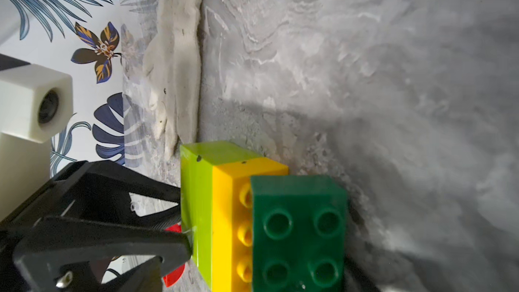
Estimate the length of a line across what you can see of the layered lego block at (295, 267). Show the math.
Real size ≈ 3.0 cm
Edge pixels: (253, 267), (343, 267)
Size in pixels = 343 − 253 = 90 px
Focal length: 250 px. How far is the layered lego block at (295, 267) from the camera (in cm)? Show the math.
Depth = focal length × real size ÷ size in pixels = 250 × 3.0 ÷ 90 = 8.3 cm
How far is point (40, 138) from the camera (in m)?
0.119
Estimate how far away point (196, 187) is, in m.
0.130
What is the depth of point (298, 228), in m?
0.081
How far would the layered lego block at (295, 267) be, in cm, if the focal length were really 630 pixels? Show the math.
Depth = focal length × real size ÷ size in pixels = 630 × 3.0 ÷ 90 = 21.0 cm
